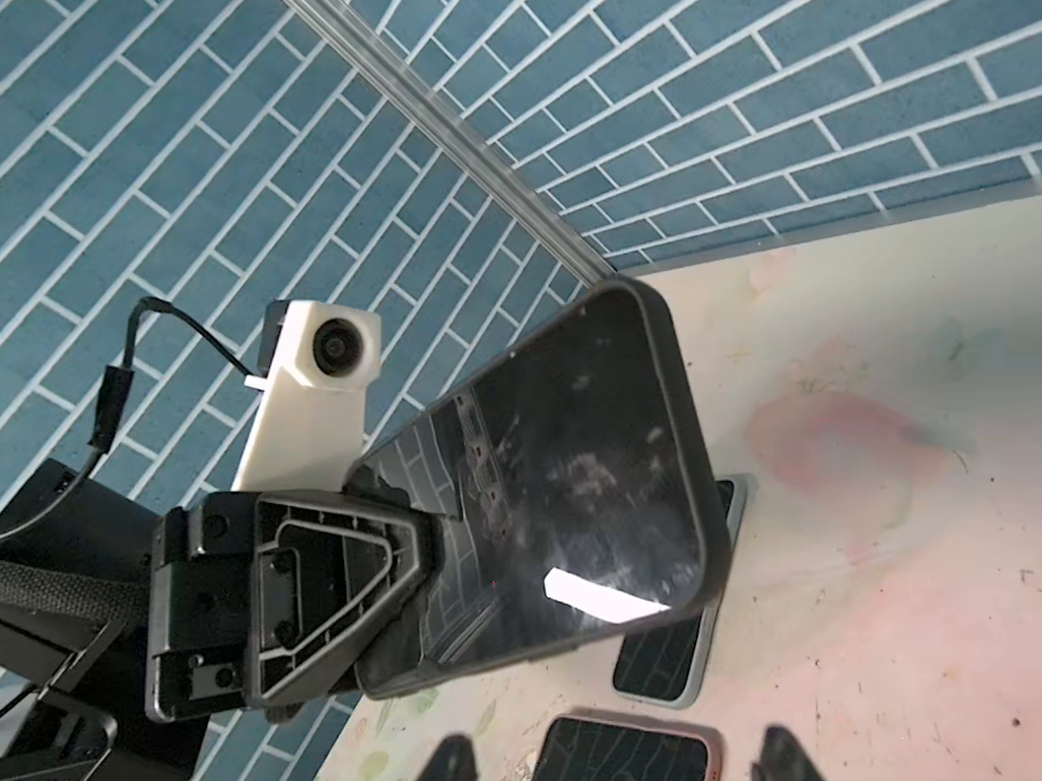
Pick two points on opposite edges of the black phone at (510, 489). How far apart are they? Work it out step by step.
Real size ≈ 7.5 cm
Opposite edges: (480, 372), (554, 652)
Size in pixels = √((554 − 480)² + (652 − 372)²) = 290 px
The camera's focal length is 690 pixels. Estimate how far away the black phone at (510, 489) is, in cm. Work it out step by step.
Distance = focal length × real size ÷ size in pixels = 690 × 7.5 ÷ 290 = 17.8 cm
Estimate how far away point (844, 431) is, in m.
0.459
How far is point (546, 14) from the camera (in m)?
0.607
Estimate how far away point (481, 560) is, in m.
0.189
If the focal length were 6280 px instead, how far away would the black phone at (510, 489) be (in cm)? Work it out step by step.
Distance = focal length × real size ÷ size in pixels = 6280 × 7.5 ÷ 290 = 162.4 cm
